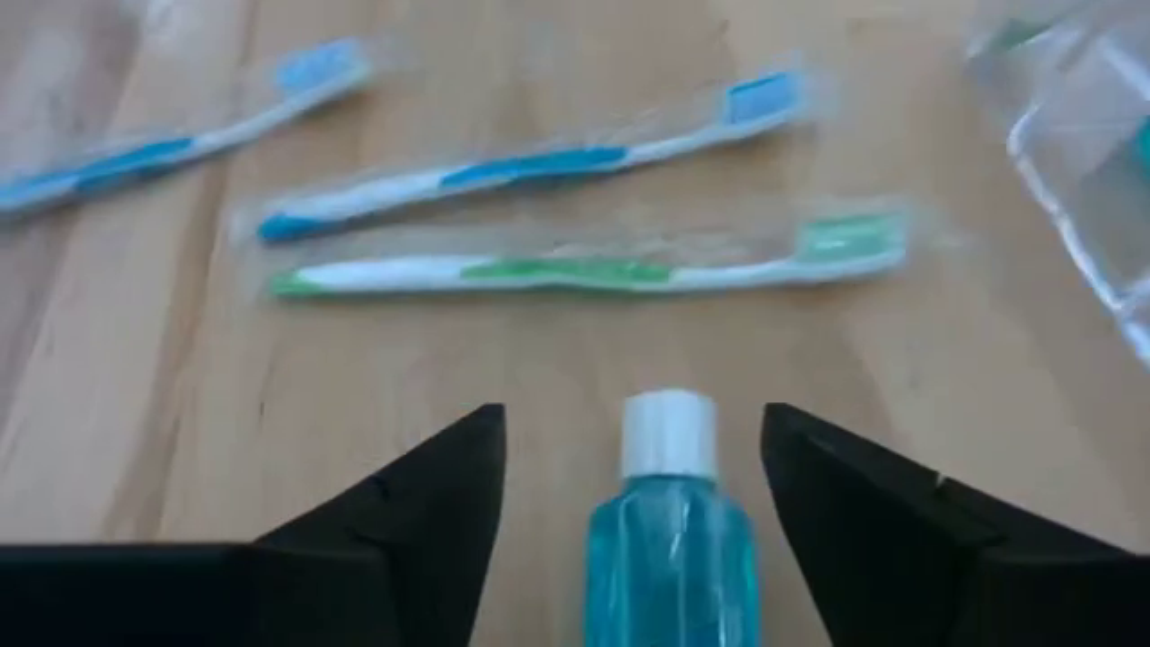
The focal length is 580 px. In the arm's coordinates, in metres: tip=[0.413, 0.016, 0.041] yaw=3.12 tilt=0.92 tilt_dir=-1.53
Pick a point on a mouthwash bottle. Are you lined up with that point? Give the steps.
Mouthwash bottle: pixel (669, 522)
Where the gripper would land if lowered straight down: (633, 450)
Gap right in the image ≈ 0.006 m
Gap up in the image ≈ -0.016 m
Image right, in the arm's axes = (cos(yaw), sin(yaw)) = (cos(3.12), sin(3.12)) = (-1.000, 0.022)
Image up, in the arm's axes = (-sin(yaw), cos(yaw)) = (-0.022, -1.000)
Move = gap right × image right + gap up × image up = 0.006 × (-1.000, 0.022) + (-0.016) × (-0.022, -1.000) = (-0.006, 0.016) m
Goal = tip + move = (0.413, 0.016) + (-0.006, 0.016) = (0.407, 0.032) m
Length of the move = √((-0.006)² + 0.016²) = 0.017 m
Lined up (within 0.02 m)? 0.017 < 0.02, so yes
